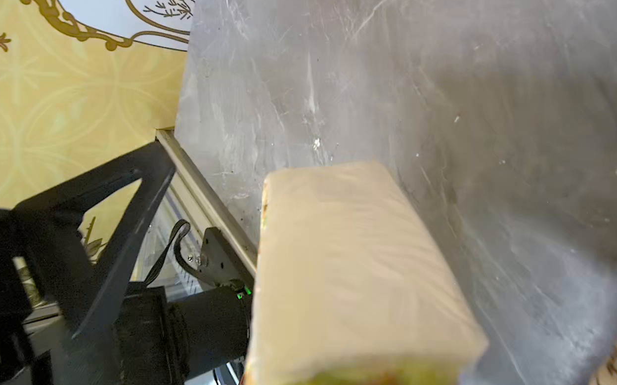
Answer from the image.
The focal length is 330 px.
Pick the nearer of the surface at (55, 198) and the surface at (206, 370).
1: the surface at (206, 370)
2: the surface at (55, 198)
2
Is the surface at (528, 207) in front of the surface at (208, 135), as seen from the camera?
1: No
2: Yes
2
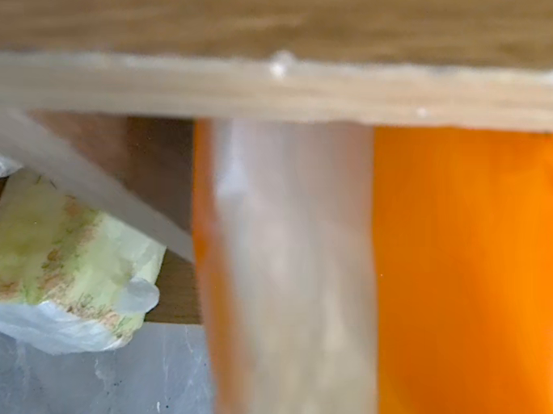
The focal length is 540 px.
Pick the nearer of the surface at (65, 386) and the surface at (114, 154).
1: the surface at (65, 386)
2: the surface at (114, 154)
2
Is the surface at (251, 390) in front of the surface at (14, 277), as seen from the camera?
1: No
2: Yes
2
